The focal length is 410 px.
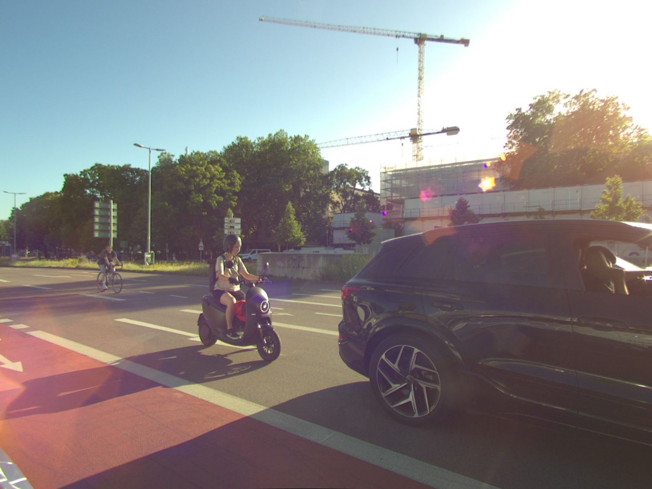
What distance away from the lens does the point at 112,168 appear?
72.8m

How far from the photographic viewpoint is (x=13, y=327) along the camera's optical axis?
7.80 metres

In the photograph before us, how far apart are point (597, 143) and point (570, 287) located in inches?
2170

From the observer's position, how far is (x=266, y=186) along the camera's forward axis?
238 ft

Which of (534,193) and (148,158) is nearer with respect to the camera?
(148,158)

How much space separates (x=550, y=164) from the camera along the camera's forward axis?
51610mm

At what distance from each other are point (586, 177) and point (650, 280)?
53.9 metres

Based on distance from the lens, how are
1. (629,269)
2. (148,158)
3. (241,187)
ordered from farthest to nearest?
(241,187) → (148,158) → (629,269)

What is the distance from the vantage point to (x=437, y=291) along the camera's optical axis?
10.8 feet

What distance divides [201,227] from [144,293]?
169 ft

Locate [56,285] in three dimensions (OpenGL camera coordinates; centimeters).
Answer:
(-1189, -178, -1740)

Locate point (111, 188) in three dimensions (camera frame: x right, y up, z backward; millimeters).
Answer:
(-40144, 10102, -73875)

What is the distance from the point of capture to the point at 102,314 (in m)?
9.29

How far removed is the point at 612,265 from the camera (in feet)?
11.3

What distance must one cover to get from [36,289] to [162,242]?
5258cm

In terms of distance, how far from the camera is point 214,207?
198 ft

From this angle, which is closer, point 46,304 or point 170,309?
point 170,309

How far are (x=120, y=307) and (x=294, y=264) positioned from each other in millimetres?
7913

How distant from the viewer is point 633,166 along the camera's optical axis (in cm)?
4689

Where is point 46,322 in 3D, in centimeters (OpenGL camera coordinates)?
(-586, -158, -823)

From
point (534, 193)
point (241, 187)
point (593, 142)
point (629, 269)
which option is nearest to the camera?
point (629, 269)

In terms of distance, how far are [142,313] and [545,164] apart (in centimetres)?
5574
